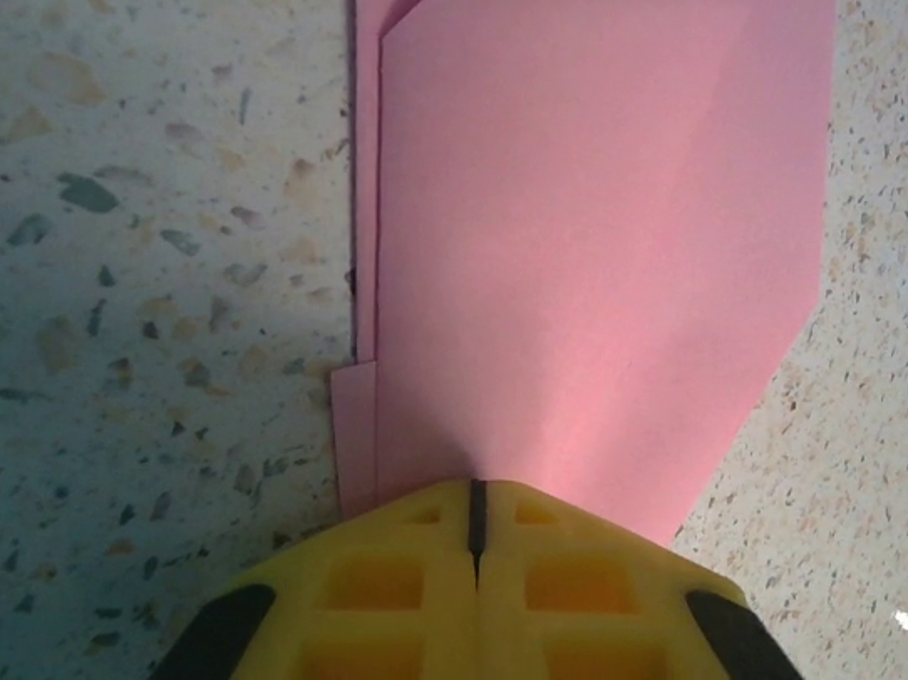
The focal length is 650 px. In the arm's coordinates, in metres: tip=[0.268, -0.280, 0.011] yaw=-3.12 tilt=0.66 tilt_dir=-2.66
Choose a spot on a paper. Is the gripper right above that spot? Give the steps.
Paper: pixel (603, 210)
Where the gripper would land: (467, 508)
Offset right in the picture ≈ 0.025 m
Offset up in the picture ≈ 0.041 m
Picture right, in the arm's axes = (cos(yaw), sin(yaw)) = (cos(-3.12), sin(-3.12)) = (-1.000, -0.022)
Picture up, in the arm's axes = (-sin(yaw), cos(yaw)) = (0.022, -1.000)
Move = offset right · picture right + offset up · picture up = 0.025 · (-1.000, -0.022) + 0.041 · (0.022, -1.000) = (-0.024, -0.042) m
Goal = tip + move = (0.268, -0.280) + (-0.024, -0.042) = (0.244, -0.322) m
Length of the move = √((-0.024)² + (-0.042)²) = 0.048 m
Lined up (within 0.02 m)? 0.048 ≥ 0.02, so no
